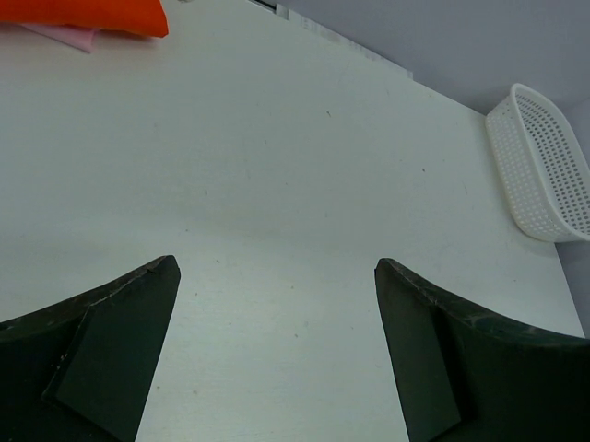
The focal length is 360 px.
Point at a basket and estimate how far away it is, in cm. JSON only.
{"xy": [549, 165], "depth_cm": 85.7}
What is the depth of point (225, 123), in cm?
46.8
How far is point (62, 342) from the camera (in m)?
0.076
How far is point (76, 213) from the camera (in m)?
0.346
